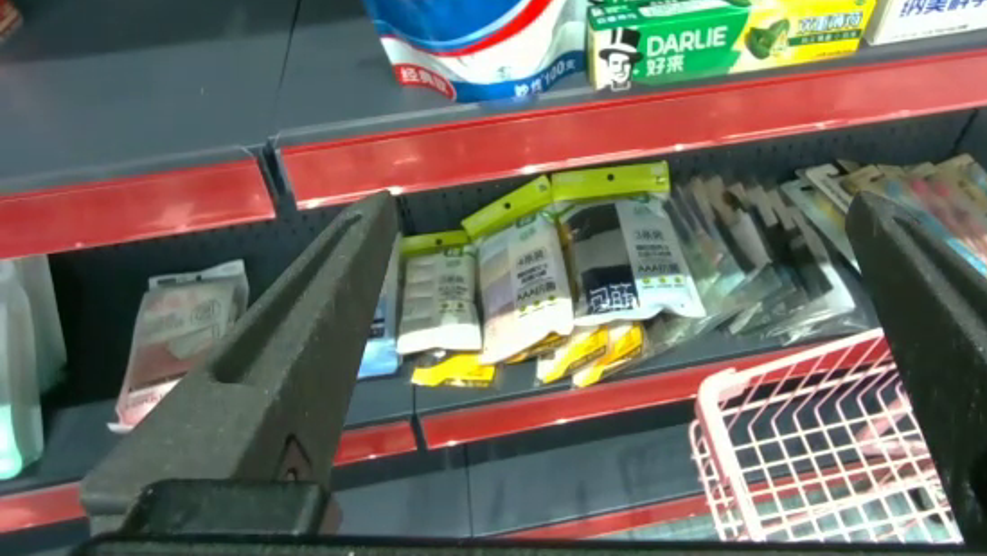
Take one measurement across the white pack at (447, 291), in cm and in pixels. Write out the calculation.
True size: about 8.2 cm
Opposite edges: (404, 293), (474, 290)
Apparent size = sqrt((474 - 404)^2 + (293 - 290)^2) = 70 px
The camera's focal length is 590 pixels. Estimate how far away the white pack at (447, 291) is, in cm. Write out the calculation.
Distance from the camera = focal length * true size / apparent size = 590 * 8.2 / 70 = 69.1 cm
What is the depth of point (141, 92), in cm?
39.3
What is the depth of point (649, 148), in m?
0.371
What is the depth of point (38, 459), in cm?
64.6
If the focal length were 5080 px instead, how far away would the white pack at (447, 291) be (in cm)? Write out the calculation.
Distance from the camera = focal length * true size / apparent size = 5080 * 8.2 / 70 = 595.1 cm
